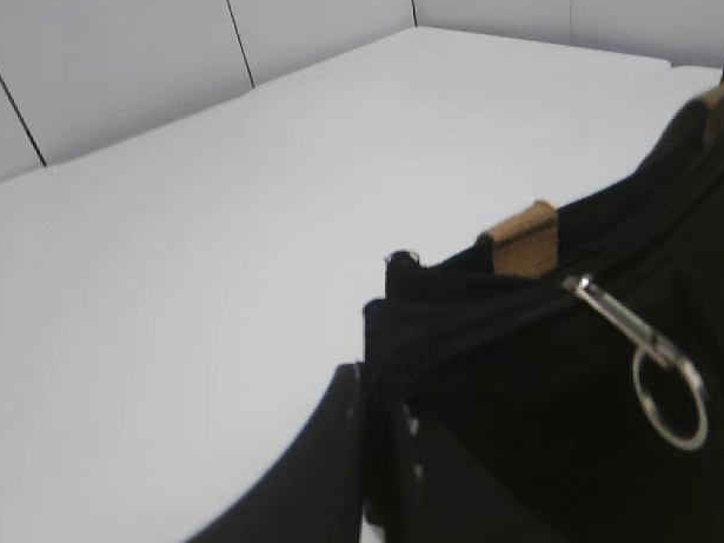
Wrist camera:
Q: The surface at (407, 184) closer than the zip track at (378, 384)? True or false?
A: false
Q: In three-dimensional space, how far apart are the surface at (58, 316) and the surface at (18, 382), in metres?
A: 0.077
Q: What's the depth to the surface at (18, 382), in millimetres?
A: 441
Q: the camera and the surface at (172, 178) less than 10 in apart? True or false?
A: false
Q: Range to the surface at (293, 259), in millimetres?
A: 495
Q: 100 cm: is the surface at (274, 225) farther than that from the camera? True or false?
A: false
